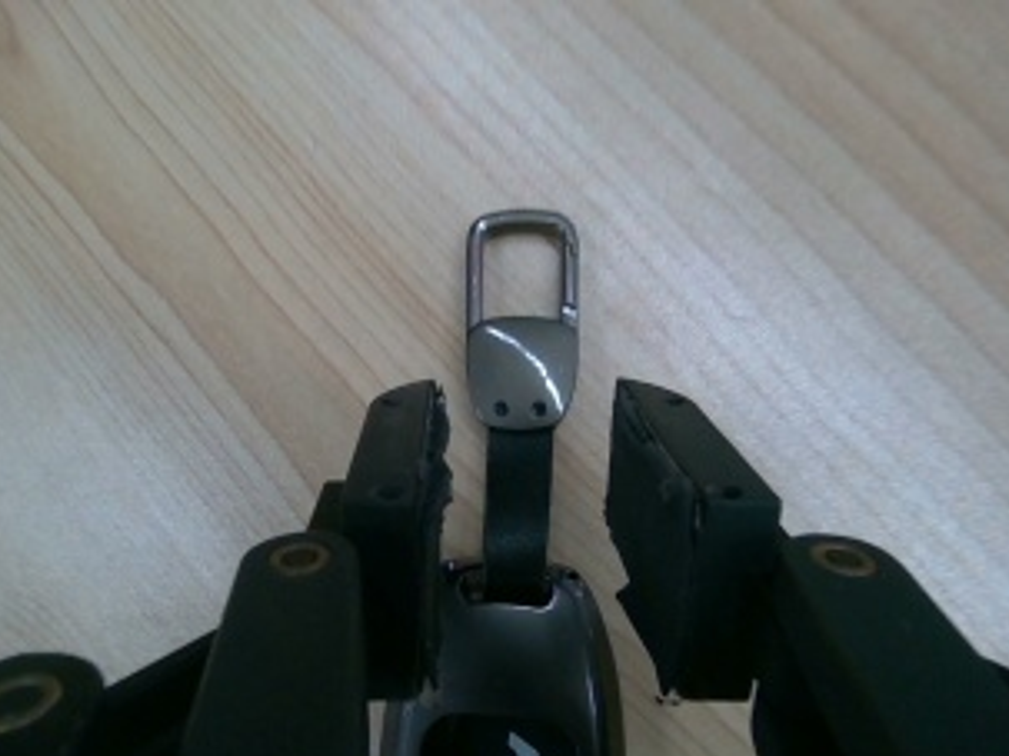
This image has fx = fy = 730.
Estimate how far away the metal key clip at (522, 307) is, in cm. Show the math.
True size ≈ 4.2 cm
Endpoints: (522, 211), (522, 427)
Apparent size = 427 - 211 = 216 px
Distance = focal length × true size / apparent size = 730 × 4.2 / 216 = 14.2 cm
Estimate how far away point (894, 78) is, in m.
0.14
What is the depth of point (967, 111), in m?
0.14
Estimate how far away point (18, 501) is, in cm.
14.8
